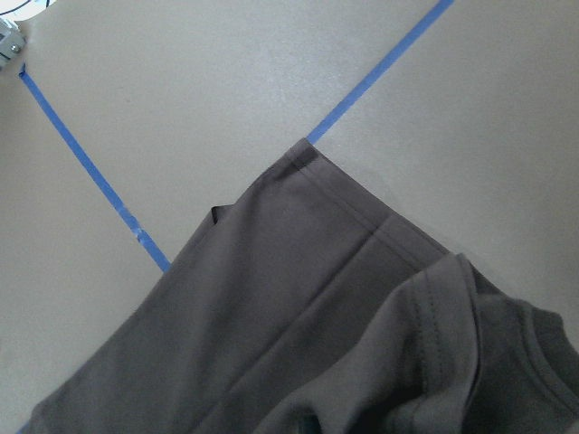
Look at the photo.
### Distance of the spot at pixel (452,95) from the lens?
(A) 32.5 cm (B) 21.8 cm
A

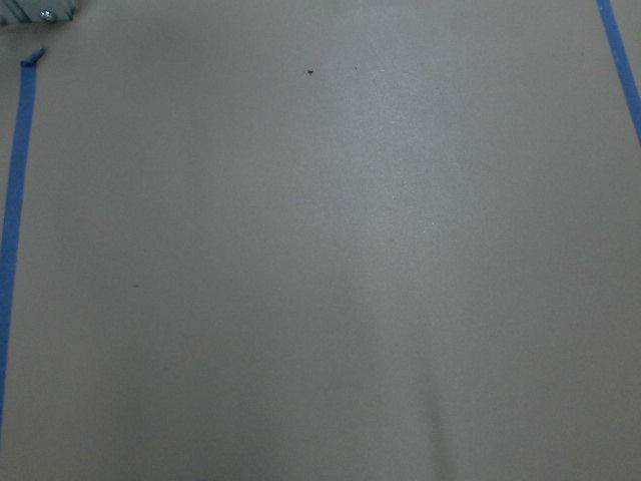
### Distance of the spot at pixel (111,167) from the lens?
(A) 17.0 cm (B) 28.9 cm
B

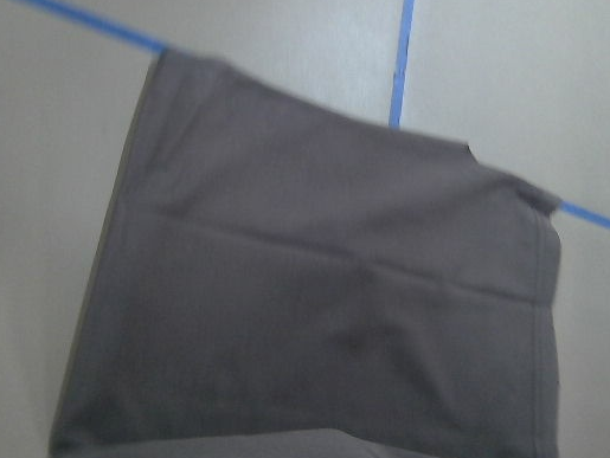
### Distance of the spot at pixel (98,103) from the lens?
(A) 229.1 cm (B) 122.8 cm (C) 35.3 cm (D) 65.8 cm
C

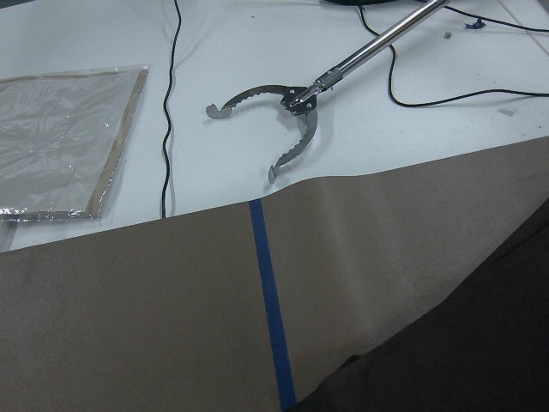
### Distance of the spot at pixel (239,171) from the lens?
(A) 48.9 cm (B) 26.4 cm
A

